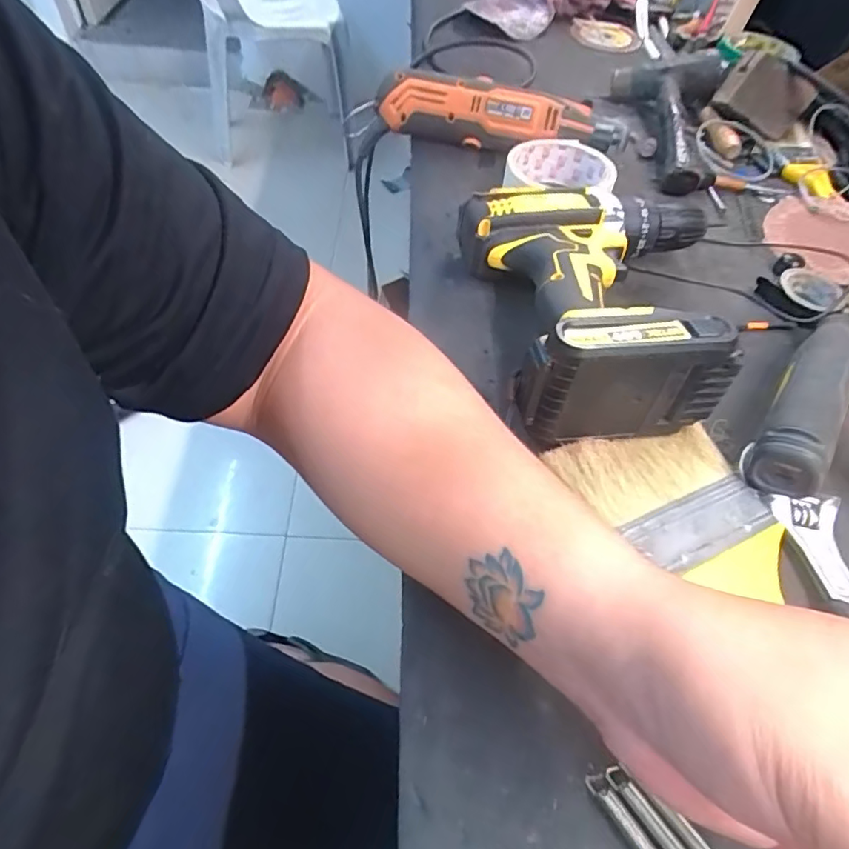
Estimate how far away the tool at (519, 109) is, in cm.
51.5
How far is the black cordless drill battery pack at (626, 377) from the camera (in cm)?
30.3
